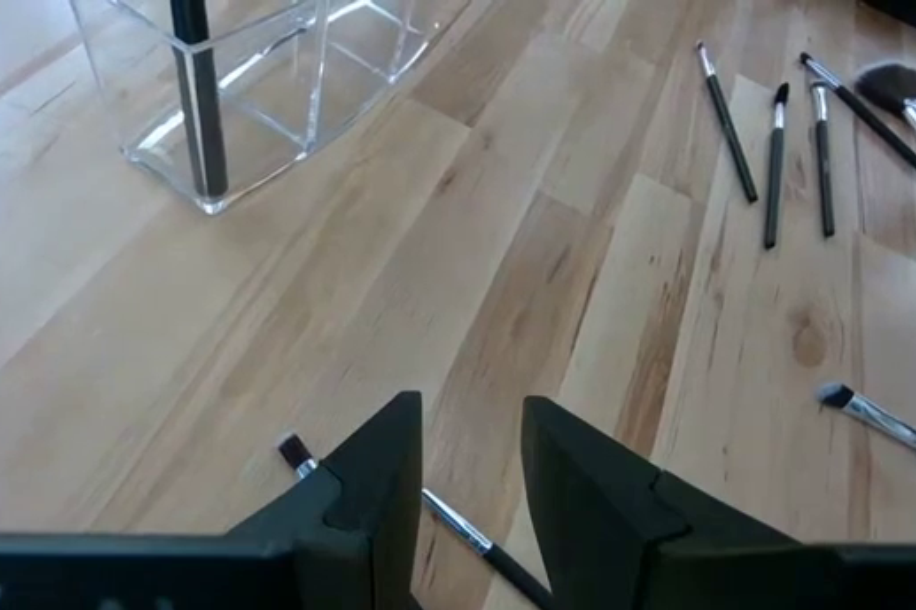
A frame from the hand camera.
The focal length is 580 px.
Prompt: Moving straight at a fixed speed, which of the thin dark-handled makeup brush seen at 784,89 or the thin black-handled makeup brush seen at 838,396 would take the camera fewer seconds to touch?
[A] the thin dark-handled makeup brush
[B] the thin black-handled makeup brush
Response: B

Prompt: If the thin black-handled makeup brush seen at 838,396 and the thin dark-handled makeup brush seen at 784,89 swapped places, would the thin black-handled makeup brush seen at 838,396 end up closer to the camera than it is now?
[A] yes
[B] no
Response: B

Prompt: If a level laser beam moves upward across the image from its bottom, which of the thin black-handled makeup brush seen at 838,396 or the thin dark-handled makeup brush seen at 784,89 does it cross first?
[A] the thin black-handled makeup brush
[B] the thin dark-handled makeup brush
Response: A

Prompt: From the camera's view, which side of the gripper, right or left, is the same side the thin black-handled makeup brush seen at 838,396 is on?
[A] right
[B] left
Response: A

